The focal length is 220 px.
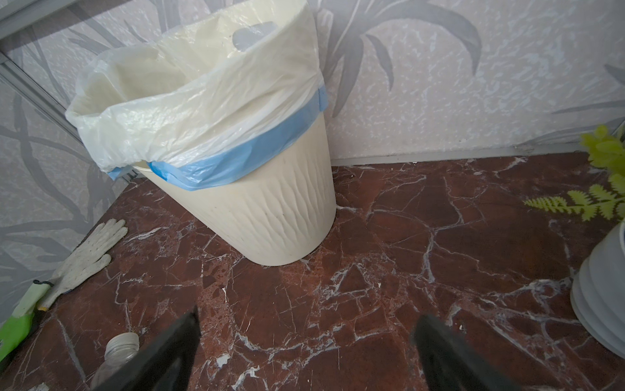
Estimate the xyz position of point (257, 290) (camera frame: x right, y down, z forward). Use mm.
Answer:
(-78, 147, 370)

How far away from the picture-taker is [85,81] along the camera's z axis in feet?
0.80

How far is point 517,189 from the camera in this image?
1.151ft

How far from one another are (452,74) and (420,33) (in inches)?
3.34

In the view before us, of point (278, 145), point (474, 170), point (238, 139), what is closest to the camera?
point (238, 139)

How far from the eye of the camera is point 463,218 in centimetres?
34.8

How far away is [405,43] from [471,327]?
38.2 centimetres

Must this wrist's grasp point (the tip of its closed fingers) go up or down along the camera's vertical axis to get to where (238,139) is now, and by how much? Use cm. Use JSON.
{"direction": "up", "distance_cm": 9.4}

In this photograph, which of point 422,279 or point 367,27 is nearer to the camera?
point 422,279

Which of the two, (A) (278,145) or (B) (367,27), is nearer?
(A) (278,145)

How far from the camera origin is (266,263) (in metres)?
0.38

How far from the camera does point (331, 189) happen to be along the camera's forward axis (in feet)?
1.22

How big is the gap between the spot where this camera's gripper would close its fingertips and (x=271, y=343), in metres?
0.27

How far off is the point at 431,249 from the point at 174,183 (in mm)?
347

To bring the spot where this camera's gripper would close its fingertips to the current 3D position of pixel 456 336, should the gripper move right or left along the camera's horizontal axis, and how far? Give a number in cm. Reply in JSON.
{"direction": "right", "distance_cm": 5.3}

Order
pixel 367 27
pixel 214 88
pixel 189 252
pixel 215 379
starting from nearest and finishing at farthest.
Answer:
1. pixel 214 88
2. pixel 215 379
3. pixel 367 27
4. pixel 189 252

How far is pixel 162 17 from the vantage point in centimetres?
38.4

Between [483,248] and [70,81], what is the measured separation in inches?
35.52

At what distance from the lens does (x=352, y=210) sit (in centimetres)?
41.3

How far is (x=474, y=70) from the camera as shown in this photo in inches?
13.75

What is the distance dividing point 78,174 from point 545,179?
3.569 feet

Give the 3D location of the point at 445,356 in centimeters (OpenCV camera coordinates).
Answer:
(4.8, 5.0, 7.4)

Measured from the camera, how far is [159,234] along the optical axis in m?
0.52

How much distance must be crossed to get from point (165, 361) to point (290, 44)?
19.8 cm

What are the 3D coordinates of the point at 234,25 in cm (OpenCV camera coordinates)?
(-10.4, -23.9, 32.8)

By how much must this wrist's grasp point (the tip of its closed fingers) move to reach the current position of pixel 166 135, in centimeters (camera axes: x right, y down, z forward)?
(-9.8, -9.2, 6.5)
